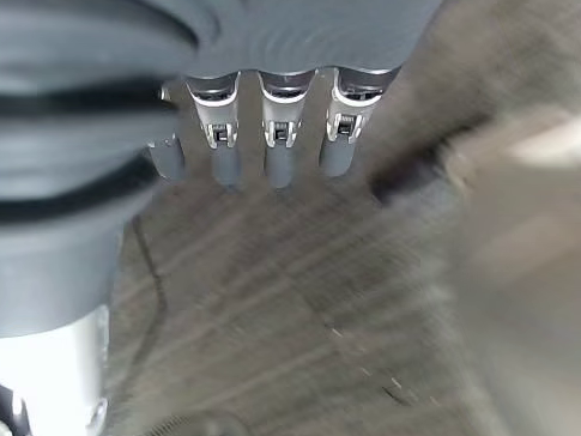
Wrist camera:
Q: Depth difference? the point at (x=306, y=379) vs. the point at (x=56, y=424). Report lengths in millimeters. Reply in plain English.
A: That's about 645 mm.
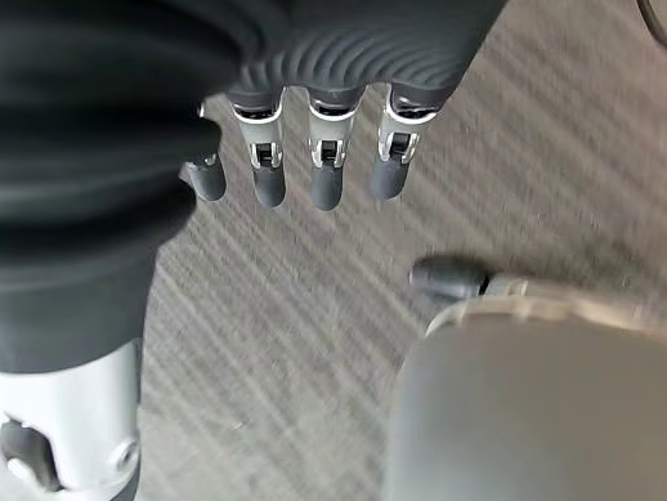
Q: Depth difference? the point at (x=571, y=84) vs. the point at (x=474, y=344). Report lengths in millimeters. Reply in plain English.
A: That's about 310 mm.
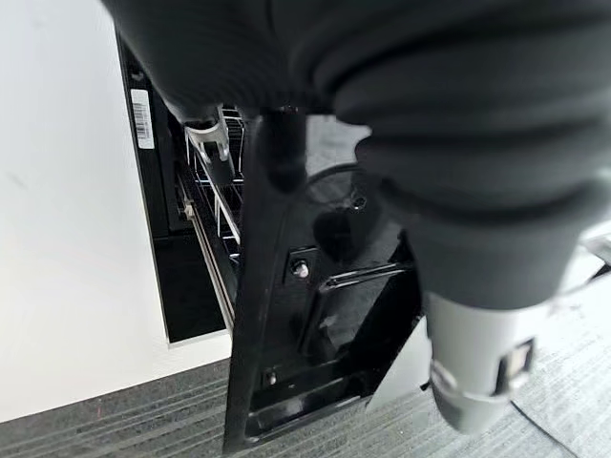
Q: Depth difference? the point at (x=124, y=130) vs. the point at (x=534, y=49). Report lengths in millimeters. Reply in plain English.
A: That's about 257 mm.
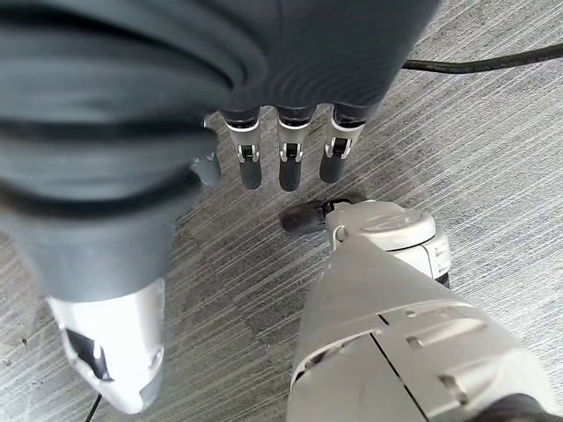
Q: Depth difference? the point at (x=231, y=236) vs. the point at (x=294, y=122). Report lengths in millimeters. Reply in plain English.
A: That's about 454 mm.
